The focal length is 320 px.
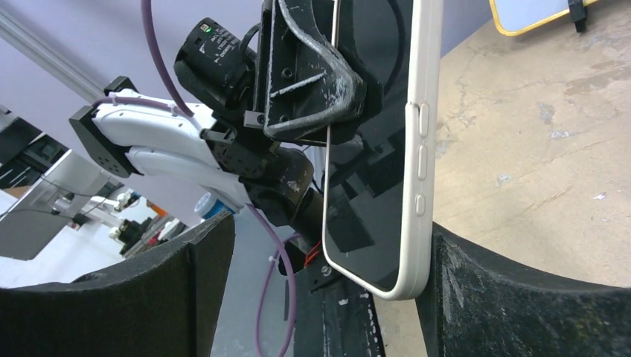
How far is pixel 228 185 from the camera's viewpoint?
16.48 inches

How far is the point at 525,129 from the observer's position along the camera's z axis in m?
0.355

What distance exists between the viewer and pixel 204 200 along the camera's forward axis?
0.774 meters

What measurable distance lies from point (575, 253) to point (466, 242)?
21.1 centimetres

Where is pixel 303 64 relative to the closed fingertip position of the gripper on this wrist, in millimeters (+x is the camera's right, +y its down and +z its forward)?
(-9, -85, 38)

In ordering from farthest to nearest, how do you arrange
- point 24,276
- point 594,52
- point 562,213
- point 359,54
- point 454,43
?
1. point 24,276
2. point 454,43
3. point 594,52
4. point 562,213
5. point 359,54

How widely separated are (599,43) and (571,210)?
0.227 metres

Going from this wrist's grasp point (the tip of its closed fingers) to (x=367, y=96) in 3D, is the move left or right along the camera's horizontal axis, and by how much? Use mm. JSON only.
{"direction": "right", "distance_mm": 21}

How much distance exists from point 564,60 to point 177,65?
42.8cm

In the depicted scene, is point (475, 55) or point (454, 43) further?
point (454, 43)

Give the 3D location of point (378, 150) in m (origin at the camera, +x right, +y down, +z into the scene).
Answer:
(0.022, -0.013, 0.125)

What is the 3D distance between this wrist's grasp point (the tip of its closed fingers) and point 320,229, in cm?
30.4

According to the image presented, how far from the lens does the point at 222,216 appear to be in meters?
0.133

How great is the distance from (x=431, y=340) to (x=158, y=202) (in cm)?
99.9

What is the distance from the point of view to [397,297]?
110 millimetres

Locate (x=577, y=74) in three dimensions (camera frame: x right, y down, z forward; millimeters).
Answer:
(283, -122, 354)

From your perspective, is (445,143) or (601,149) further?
(445,143)

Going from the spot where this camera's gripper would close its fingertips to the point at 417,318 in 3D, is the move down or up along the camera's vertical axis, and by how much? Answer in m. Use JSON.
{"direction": "down", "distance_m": 0.113}

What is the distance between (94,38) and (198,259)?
691 millimetres

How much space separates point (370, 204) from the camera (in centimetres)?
12.8

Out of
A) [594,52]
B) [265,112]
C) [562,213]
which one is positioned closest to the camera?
[265,112]

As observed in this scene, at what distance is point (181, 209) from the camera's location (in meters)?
0.971

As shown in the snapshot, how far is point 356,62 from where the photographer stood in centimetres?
15.0

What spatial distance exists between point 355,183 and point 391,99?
40 mm

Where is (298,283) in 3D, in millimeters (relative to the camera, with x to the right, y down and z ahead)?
(-32, 138, 446)

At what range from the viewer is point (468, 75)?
49.6 centimetres

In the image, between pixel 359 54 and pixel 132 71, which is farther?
pixel 132 71
